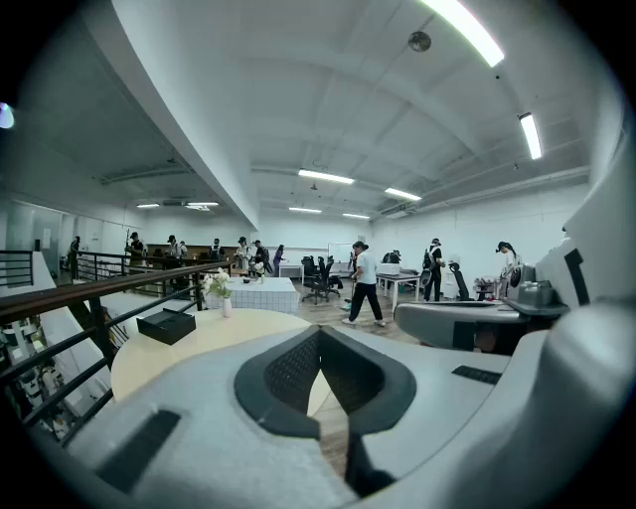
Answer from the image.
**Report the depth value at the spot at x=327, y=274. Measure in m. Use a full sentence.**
The z-distance from the camera to the spot at x=327, y=274 is 3.84 meters.

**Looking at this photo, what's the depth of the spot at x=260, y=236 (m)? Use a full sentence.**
Measured from the camera, the spot at x=260, y=236 is 5.70 meters away.

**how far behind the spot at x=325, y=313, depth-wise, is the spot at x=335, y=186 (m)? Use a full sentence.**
From the camera, the spot at x=335, y=186 is more distant than the spot at x=325, y=313 by 1.65 meters.

